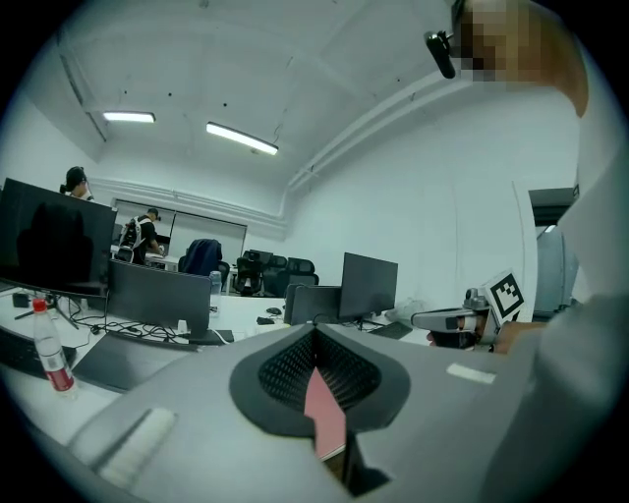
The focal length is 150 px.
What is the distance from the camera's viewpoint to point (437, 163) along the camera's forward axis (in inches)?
41.37

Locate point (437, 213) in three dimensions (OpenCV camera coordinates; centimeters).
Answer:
(108.7, -31.9, 105.1)

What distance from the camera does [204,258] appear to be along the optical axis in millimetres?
1205

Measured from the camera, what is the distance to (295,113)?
6.306ft

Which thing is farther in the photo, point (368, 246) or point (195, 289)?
point (368, 246)

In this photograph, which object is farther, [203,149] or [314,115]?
[203,149]

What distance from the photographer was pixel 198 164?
8.635 ft

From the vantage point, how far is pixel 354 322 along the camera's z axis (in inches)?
37.60

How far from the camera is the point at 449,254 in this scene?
929 millimetres

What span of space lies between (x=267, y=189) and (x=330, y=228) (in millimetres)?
2232

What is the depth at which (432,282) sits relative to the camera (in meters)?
1.010

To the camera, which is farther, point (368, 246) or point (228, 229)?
point (228, 229)

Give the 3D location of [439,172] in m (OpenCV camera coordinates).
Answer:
(1.180, -0.727, 1.037)

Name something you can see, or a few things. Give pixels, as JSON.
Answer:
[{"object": "mat", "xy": [323, 413]}]

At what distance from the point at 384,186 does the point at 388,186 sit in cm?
5.9

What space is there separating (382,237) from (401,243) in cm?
24.2

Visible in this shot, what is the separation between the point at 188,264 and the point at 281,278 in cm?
93.0

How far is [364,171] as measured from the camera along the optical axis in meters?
1.933
